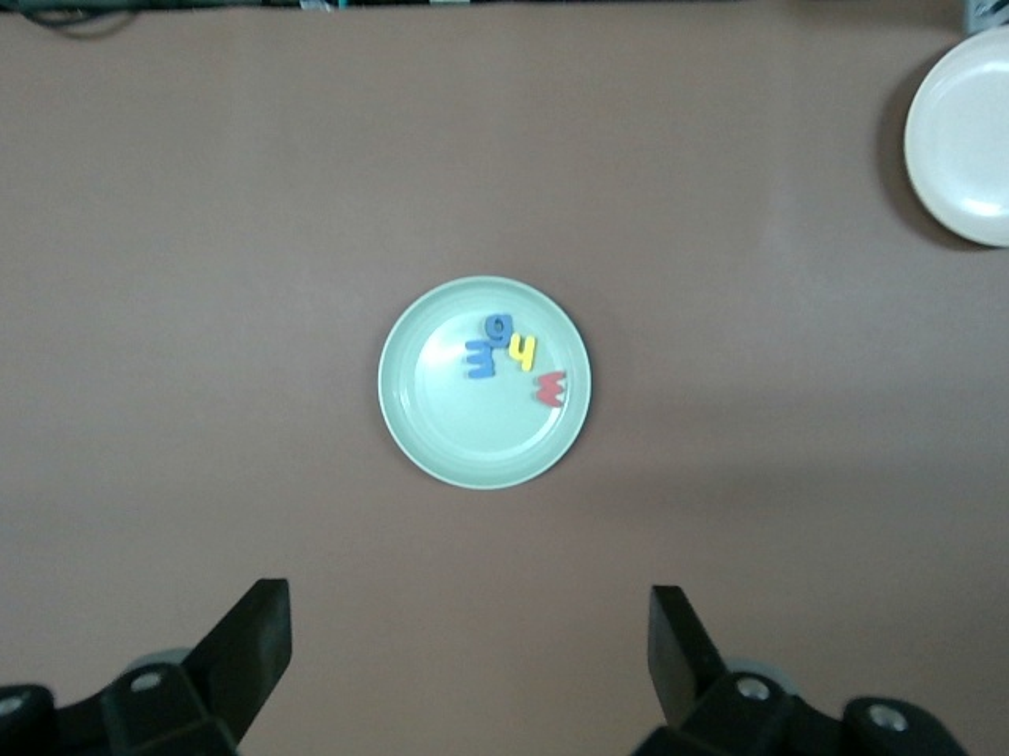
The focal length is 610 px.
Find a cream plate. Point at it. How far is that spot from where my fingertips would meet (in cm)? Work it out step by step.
Where the fingertips would meet: pixel (471, 615), depth ≈ 16.4 cm
Cream plate: pixel (965, 142), depth ≈ 57.5 cm
Forward = object depth - fingertip depth = 57.5 - 16.4 = 41.1 cm
Right of the fingertips ≈ 44.3 cm
Down from the fingertips ≈ -29.2 cm
Straight-line distance = √(forward² + right² + down²) = √(41.1² + 44.3² + (-29.2)²) = 67.1 cm
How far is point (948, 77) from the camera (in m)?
0.569
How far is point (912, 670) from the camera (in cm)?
60.9
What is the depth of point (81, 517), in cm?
61.2
